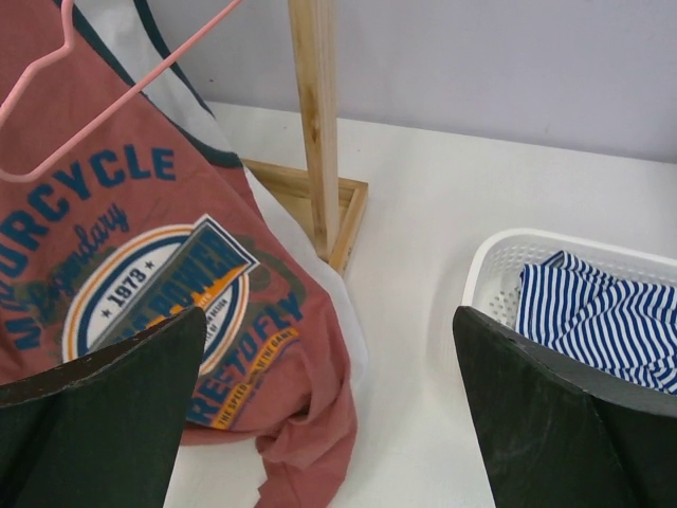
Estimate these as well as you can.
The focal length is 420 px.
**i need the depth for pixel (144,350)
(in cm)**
Roughly 10.1 cm.

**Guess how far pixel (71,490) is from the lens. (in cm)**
Roughly 7.3 cm.

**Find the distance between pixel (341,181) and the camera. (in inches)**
Roughly 23.8 in.

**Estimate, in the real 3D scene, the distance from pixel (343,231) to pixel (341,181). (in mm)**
Roughly 92 mm.

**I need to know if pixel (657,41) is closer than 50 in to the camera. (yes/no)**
Yes.

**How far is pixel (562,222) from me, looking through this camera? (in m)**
Roughly 0.618 m.

